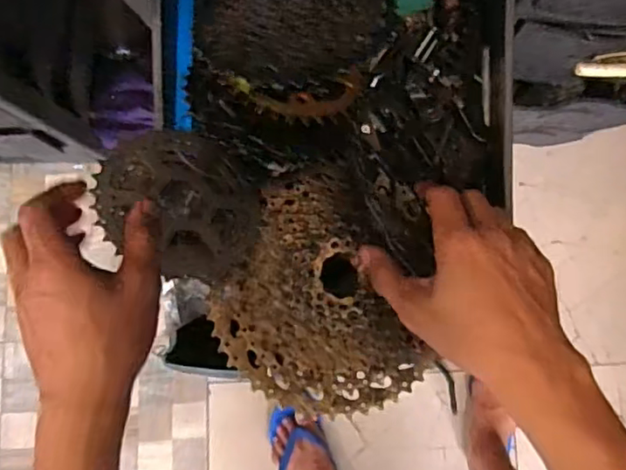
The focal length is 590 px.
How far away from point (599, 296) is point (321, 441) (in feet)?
2.023

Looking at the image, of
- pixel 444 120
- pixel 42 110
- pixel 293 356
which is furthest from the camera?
pixel 42 110

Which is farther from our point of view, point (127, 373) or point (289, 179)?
point (289, 179)

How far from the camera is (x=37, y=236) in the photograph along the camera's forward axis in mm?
380

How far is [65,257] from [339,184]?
0.680 ft

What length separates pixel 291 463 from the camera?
118.3 centimetres

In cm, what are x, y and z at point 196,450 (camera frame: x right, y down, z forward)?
(-22.0, 40.7, 122.9)

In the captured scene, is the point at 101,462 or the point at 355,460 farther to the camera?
the point at 355,460

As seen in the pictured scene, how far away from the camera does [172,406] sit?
1226mm

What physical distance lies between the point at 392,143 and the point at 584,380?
242mm

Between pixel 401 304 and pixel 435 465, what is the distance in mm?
929

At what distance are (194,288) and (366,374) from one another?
0.149m

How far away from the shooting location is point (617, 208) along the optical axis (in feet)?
3.878

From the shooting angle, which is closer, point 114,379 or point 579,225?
point 114,379

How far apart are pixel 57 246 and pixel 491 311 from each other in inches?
10.54

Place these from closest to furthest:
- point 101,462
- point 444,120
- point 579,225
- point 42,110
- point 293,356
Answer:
point 101,462 → point 293,356 → point 444,120 → point 42,110 → point 579,225

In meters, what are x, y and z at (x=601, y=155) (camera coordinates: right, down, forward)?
(0.613, -0.169, 1.182)

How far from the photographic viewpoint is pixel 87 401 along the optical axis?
0.352 metres

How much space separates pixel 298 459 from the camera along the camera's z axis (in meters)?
1.180

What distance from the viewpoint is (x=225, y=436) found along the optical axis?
121.8 cm

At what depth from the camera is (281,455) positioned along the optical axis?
1.190 meters

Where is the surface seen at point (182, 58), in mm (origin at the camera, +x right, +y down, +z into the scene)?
(-104, -143, 466)

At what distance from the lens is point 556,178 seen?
120.0 centimetres
